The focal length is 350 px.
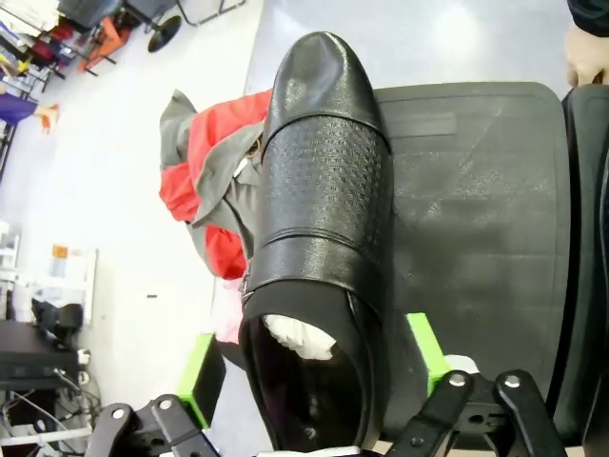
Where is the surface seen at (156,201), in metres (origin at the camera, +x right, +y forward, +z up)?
(-0.846, 1.816, 0.185)

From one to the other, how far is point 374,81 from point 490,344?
1.40m

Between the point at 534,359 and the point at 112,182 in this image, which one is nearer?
the point at 534,359

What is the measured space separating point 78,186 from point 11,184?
2.28 meters

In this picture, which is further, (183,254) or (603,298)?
(183,254)

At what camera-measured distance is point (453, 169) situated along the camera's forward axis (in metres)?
0.20

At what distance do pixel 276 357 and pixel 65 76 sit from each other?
4498 millimetres

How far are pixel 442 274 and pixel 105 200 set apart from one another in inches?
93.56

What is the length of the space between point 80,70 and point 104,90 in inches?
38.13

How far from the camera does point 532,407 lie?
74mm

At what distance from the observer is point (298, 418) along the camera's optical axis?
194 mm

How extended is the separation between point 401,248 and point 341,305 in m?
0.09

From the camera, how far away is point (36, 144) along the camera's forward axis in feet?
10.01

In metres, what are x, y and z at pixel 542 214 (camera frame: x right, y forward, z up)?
(0.143, 0.176, 0.012)

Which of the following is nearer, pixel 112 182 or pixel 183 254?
pixel 183 254

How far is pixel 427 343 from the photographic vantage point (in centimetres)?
11.3

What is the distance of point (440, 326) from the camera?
0.690 ft

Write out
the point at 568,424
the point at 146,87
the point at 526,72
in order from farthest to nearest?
the point at 146,87 → the point at 526,72 → the point at 568,424

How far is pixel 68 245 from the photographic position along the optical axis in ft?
7.27

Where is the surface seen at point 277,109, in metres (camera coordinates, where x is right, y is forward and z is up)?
(-0.018, 0.203, 0.076)

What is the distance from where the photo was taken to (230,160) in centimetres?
52.0

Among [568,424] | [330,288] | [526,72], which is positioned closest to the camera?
[330,288]

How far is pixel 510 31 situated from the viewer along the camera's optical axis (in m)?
1.14
